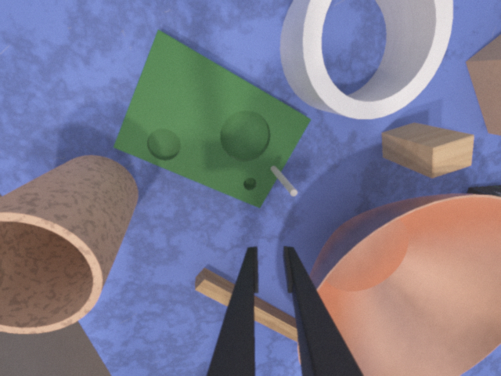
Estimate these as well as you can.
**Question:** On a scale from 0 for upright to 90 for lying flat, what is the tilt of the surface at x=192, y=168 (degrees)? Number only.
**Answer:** 90

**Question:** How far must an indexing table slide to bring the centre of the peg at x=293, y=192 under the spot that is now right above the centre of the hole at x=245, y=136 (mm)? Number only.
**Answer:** 36

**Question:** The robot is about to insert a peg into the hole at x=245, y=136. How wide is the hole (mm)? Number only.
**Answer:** 40

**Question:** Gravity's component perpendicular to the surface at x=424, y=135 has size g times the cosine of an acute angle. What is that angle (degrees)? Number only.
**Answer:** 90

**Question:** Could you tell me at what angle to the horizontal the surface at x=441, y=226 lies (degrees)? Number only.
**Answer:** 53

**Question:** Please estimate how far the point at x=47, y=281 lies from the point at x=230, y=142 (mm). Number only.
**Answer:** 150

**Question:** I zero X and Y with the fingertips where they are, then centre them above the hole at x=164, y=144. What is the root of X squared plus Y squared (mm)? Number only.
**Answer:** 76

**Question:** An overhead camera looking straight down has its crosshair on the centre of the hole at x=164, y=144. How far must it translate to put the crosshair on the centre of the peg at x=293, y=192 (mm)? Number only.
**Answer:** 88

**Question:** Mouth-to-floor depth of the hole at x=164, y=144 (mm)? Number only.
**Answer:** 6

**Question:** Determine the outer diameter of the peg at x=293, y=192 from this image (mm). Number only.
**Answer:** 5

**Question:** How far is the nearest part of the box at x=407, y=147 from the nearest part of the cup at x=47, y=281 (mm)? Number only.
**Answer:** 215

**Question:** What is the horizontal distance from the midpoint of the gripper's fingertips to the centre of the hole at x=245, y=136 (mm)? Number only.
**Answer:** 48

